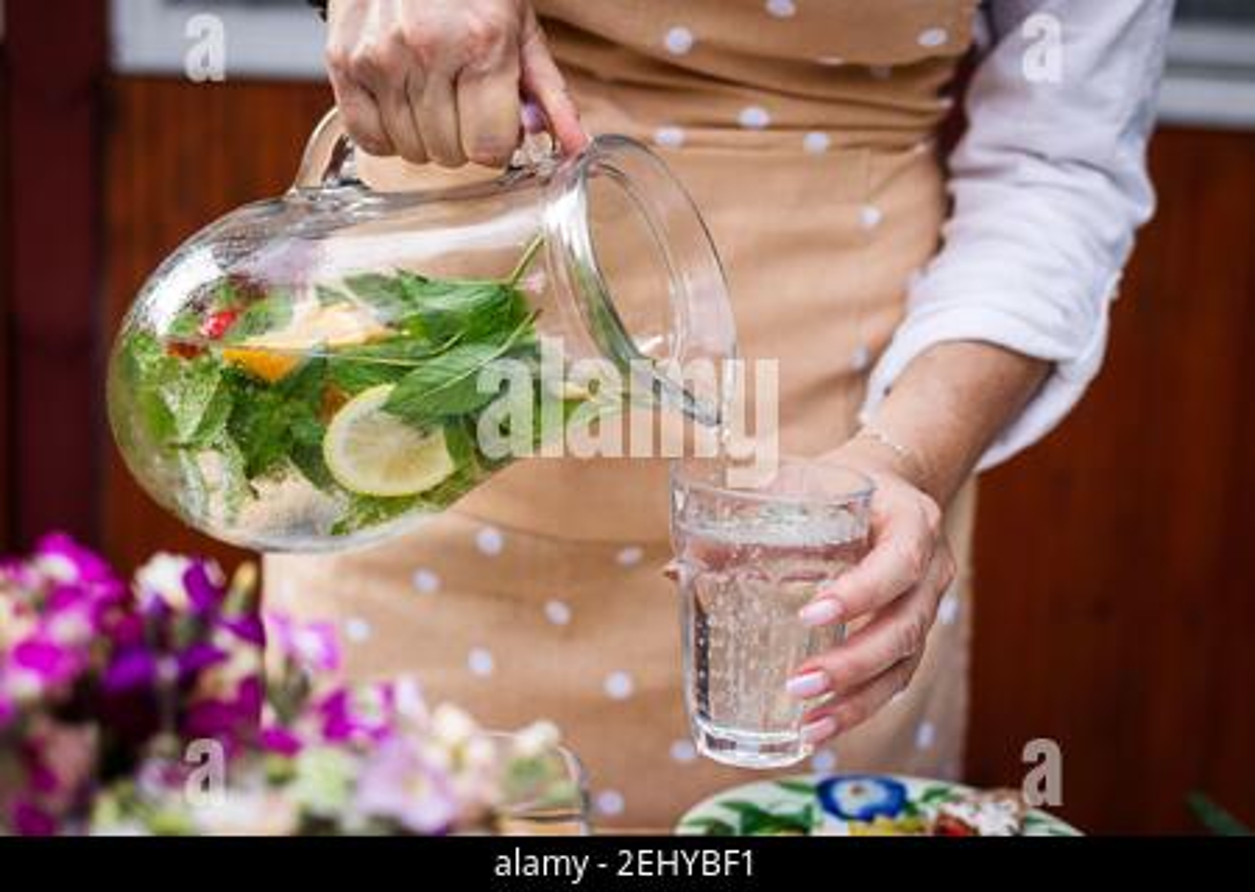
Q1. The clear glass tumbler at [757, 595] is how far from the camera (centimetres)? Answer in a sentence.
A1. In this image, the depth of the clear glass tumbler at [757, 595] is roughly 106.8 centimetres.

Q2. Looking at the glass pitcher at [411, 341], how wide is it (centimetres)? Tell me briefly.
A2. Edge to edge, the glass pitcher at [411, 341] spans 14.3 centimetres.

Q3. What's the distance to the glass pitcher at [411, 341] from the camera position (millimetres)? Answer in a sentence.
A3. Looking through the camera, the glass pitcher at [411, 341] is about 999 millimetres away.

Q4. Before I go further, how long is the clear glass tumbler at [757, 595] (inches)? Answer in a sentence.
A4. The longest visible dimension of the clear glass tumbler at [757, 595] is 4.5 inches.

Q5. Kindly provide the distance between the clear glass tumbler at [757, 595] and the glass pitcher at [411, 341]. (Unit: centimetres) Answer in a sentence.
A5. Taking depth into account, the clear glass tumbler at [757, 595] and the glass pitcher at [411, 341] are 16.8 centimetres apart.

